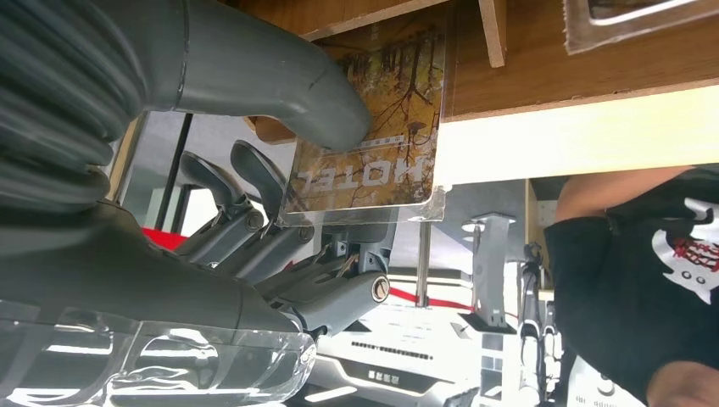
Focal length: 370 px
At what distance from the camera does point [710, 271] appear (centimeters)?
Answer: 61.6
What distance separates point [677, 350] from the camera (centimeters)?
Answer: 61.2
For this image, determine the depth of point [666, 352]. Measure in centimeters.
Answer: 61.9
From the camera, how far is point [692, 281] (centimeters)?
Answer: 62.8
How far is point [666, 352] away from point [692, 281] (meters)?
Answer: 0.132
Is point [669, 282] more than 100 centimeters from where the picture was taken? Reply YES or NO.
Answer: NO
